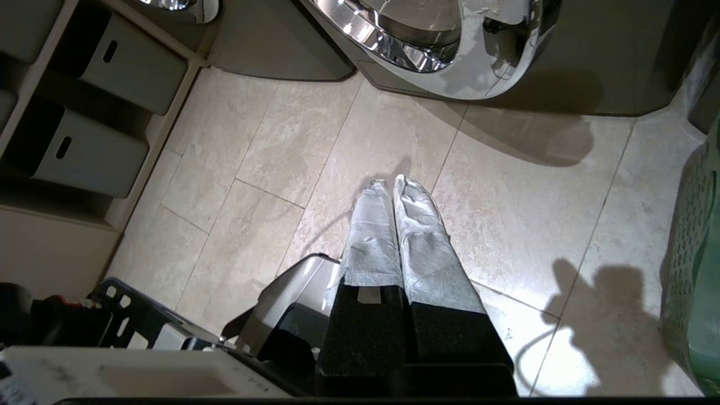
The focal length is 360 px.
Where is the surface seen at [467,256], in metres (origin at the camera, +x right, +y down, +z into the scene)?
(0.239, 0.117, 0.817)

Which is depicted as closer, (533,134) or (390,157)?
(533,134)

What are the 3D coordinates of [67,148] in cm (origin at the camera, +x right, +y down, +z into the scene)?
(-107.9, -20.6, 132.1)

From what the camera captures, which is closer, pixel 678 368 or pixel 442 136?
pixel 678 368

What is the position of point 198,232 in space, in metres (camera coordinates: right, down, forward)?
(-0.586, 0.098, 1.310)

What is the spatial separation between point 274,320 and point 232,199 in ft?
2.20

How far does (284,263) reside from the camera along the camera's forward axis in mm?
1070

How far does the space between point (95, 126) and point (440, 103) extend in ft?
4.21

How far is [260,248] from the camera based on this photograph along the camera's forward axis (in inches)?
44.57

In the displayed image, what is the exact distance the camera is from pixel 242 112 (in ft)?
4.52

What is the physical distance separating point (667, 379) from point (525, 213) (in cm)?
36.4

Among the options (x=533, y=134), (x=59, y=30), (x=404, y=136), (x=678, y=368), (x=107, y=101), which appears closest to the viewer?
(x=678, y=368)

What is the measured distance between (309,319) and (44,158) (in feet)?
4.13

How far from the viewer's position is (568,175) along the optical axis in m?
0.76

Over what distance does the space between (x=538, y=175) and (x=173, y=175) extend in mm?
1356

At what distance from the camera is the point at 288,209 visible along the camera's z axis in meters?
1.12

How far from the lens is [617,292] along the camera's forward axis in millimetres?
665

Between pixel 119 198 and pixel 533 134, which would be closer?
pixel 533 134

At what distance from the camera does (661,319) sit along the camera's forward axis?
62.7 centimetres

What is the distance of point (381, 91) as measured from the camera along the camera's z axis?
1076 mm

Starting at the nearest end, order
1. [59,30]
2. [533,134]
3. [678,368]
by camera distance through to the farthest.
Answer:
[678,368], [533,134], [59,30]

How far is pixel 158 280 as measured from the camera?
134.6 cm

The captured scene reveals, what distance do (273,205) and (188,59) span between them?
2.816 ft
